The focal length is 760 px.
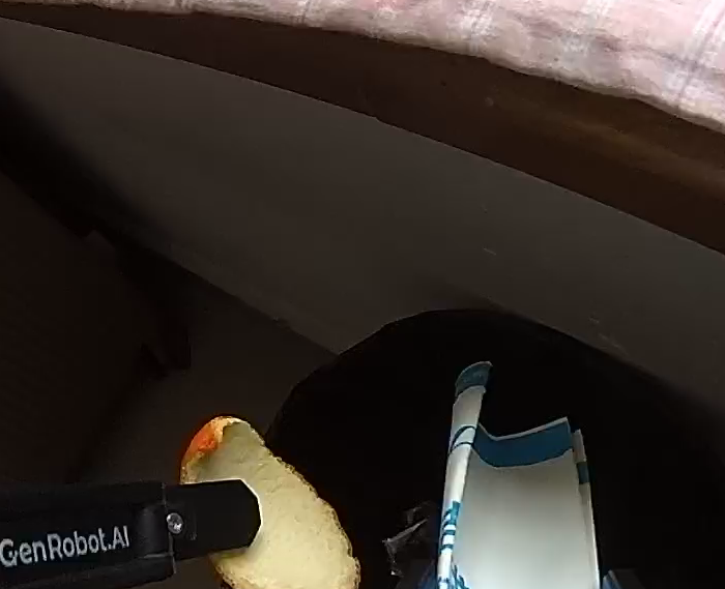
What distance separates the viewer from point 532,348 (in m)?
0.395

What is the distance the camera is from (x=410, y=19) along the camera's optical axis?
0.154 metres

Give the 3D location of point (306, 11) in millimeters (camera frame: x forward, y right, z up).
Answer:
(170, -15, 65)

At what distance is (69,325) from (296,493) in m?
0.676

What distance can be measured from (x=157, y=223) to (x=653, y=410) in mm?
608

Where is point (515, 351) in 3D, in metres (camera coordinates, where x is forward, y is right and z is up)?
(0.406, 0.081, -0.030)

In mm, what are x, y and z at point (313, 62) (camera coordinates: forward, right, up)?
(185, -14, 57)

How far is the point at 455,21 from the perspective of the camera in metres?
0.149

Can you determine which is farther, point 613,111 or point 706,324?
point 706,324

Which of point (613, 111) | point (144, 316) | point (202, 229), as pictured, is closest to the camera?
point (613, 111)

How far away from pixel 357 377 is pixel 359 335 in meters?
0.242

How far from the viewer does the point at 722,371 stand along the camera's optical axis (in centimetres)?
29.3

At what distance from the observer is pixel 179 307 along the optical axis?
1.007 m

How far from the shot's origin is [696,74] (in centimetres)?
12.3

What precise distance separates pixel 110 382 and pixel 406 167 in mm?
685

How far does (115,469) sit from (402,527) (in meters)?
0.553

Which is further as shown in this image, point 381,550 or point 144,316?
point 144,316

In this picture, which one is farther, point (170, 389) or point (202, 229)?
point (170, 389)

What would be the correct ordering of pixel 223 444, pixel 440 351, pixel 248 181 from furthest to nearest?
pixel 248 181 > pixel 440 351 > pixel 223 444

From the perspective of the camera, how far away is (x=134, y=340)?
0.905 metres

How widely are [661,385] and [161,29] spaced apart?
10.85 inches

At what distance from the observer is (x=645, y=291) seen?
28.1cm

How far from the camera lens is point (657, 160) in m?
0.137
